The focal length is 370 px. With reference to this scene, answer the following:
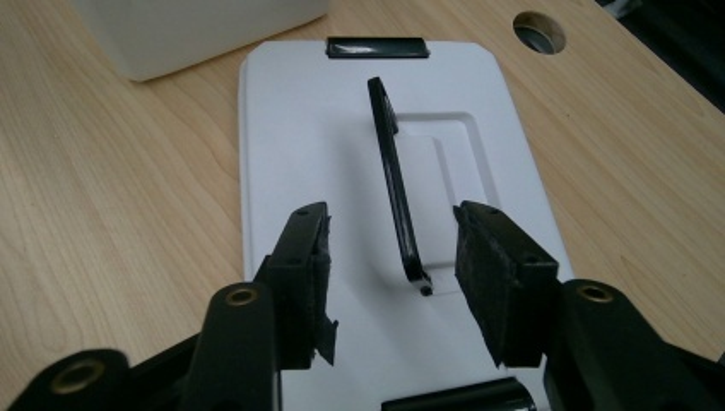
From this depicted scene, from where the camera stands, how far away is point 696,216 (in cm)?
27.8

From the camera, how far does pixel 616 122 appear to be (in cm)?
30.0

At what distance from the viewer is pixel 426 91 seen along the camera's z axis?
0.246 m

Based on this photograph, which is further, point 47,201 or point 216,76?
point 216,76

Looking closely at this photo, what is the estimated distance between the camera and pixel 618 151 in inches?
11.36

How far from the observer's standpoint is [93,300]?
190 mm

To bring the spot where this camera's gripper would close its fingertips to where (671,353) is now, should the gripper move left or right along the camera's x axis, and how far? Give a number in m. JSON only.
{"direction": "right", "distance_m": 0.036}

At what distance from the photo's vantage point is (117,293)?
0.193m

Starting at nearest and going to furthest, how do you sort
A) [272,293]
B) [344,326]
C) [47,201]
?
[272,293] < [344,326] < [47,201]

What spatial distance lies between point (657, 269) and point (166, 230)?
31.8 cm

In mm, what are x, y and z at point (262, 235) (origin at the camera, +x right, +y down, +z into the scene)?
(-51, 16, 191)

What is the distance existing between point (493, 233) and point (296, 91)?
7.01 inches

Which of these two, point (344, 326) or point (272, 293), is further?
point (344, 326)

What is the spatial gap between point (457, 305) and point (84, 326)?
0.619 ft

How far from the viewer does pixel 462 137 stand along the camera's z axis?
0.243 m

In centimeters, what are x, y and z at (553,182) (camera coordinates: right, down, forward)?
(13.8, -1.6, 26.6)

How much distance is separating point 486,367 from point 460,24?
10.57 inches

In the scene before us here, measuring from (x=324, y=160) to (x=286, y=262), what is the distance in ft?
0.472

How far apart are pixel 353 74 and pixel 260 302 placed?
202 millimetres

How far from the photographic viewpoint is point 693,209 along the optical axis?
0.280 metres

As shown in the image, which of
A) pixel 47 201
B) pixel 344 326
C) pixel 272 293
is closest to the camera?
pixel 272 293

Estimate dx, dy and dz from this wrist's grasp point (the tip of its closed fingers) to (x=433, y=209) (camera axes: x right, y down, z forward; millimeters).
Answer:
(33, -4, 103)

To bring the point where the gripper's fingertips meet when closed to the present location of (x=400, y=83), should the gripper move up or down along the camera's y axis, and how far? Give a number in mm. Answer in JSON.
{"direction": "up", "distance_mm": 87}

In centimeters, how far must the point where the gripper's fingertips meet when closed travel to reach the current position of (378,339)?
8.8

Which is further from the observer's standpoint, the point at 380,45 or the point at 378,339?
the point at 380,45

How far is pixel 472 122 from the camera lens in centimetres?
24.5

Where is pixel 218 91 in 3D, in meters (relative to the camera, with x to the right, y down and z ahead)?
(-0.097, -0.077, 0.250)
